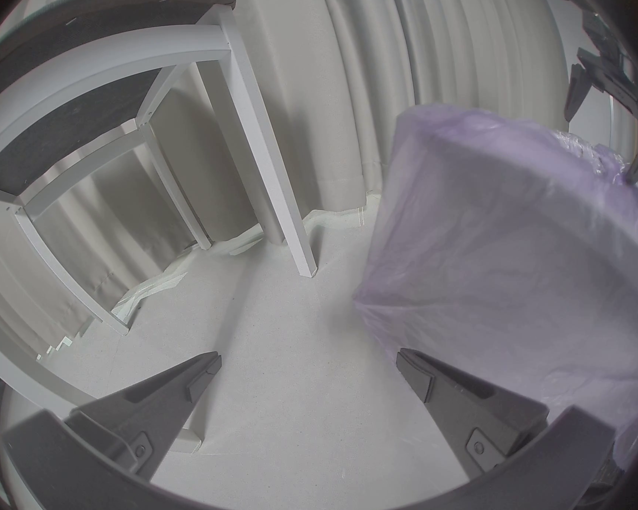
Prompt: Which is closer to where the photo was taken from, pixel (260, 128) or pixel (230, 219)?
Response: Closer: pixel (260, 128)

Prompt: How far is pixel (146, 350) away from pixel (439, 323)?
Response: Roughly 54.2cm.

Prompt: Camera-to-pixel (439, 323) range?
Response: Roughly 23.5cm.

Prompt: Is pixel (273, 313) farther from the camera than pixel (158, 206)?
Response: no

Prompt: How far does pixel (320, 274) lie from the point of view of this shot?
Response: I'd say 36.2cm.

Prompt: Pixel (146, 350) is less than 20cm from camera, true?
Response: no

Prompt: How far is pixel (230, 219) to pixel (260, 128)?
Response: My estimate is 31.7cm.

